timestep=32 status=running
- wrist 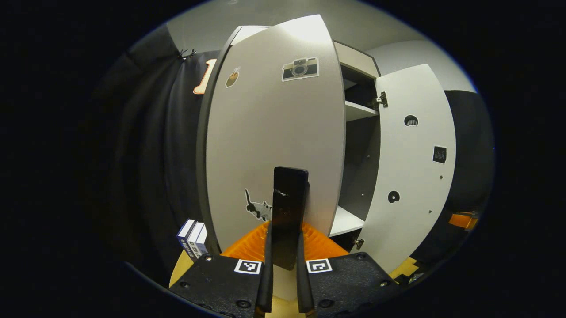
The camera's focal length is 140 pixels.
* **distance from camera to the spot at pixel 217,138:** 16 cm
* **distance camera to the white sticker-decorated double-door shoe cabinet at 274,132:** 14 cm
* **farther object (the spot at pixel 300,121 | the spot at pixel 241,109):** the spot at pixel 241,109
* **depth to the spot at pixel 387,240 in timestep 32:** 27 cm
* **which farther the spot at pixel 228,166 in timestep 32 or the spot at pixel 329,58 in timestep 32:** the spot at pixel 228,166 in timestep 32
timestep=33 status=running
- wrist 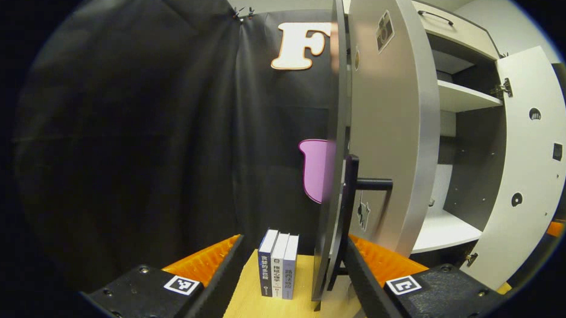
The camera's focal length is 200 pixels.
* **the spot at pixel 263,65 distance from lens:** 44 cm
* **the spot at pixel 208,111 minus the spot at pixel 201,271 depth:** 38 cm
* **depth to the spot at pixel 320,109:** 44 cm
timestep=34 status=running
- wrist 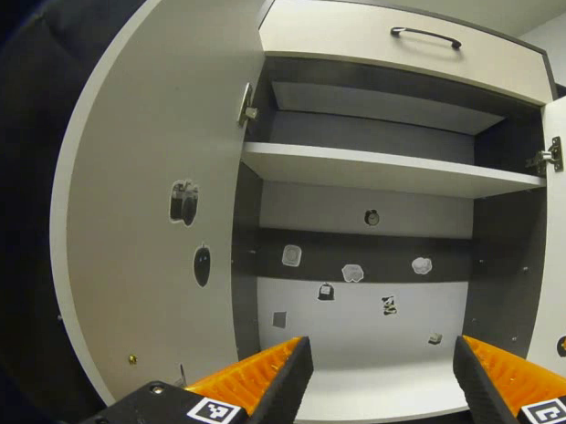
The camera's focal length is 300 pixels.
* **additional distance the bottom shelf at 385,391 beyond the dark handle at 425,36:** 9 cm
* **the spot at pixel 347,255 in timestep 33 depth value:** 12 cm
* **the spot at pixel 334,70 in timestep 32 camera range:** 10 cm
